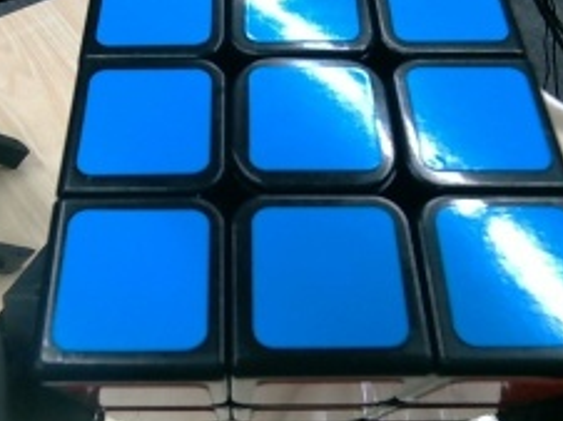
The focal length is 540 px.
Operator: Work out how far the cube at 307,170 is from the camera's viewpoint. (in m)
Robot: 0.072 metres.
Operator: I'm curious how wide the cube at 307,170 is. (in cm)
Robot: 2.1 centimetres.
